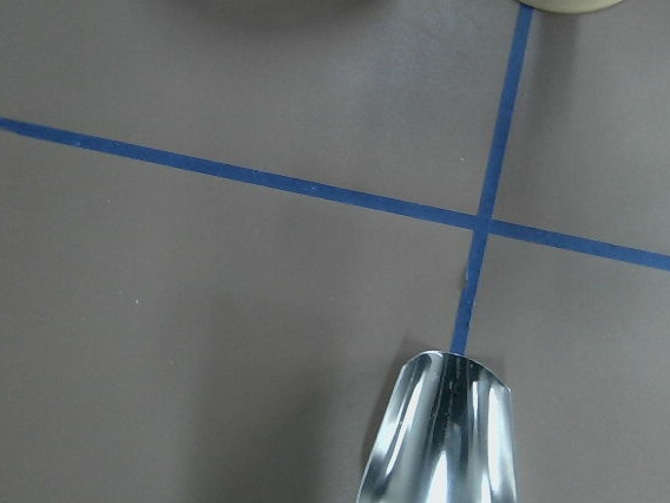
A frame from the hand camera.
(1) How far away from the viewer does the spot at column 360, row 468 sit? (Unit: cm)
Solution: The estimated depth of the spot at column 360, row 468 from the camera is 35.8 cm.
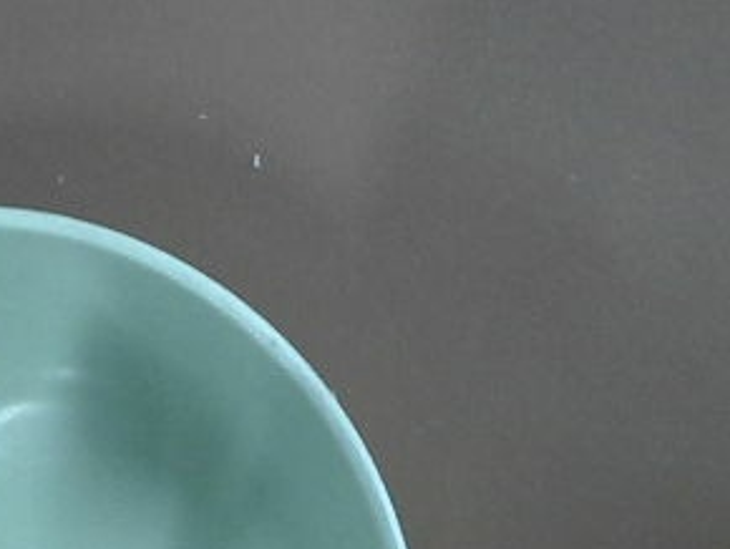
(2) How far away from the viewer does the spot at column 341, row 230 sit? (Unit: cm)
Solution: The estimated depth of the spot at column 341, row 230 from the camera is 22.2 cm.
